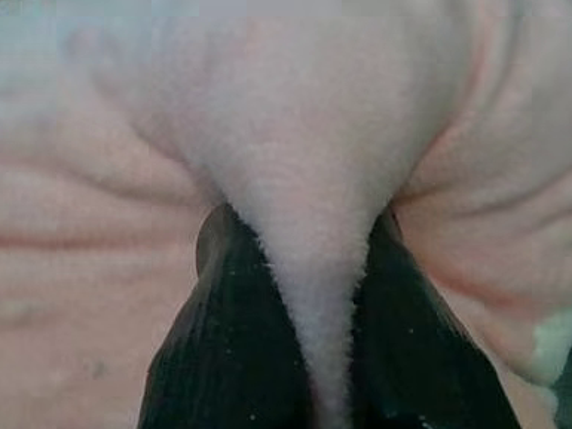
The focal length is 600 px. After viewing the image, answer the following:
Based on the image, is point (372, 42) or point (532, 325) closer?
point (372, 42)

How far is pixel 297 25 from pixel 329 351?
1.70 inches

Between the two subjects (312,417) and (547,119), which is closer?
(312,417)

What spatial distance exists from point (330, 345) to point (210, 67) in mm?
43

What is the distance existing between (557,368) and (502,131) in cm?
5.3

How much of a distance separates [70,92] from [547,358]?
0.355 ft

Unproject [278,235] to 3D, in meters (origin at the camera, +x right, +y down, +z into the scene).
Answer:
(-0.001, 0.002, 0.068)

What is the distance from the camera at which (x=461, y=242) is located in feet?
0.372

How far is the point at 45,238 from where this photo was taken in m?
0.113

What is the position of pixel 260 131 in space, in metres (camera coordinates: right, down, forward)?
(-0.003, -0.010, 0.076)

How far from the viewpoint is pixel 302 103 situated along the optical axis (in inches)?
2.98

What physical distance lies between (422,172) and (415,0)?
1.09 inches

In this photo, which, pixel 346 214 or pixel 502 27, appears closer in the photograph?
pixel 346 214

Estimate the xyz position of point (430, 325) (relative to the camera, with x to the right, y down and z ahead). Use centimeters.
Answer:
(1.5, 1.2, 6.5)

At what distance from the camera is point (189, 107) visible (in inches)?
3.59

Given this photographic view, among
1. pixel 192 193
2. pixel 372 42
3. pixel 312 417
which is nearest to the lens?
pixel 312 417

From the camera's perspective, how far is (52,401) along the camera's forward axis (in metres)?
0.101

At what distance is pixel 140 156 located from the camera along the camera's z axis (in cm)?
10.8

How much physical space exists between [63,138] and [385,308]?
3.02 inches

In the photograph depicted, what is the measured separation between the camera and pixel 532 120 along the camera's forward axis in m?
0.109

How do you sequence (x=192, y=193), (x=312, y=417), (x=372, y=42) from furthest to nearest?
1. (x=192, y=193)
2. (x=372, y=42)
3. (x=312, y=417)

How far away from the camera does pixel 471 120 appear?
0.102 metres

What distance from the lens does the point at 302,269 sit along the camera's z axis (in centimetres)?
6.7
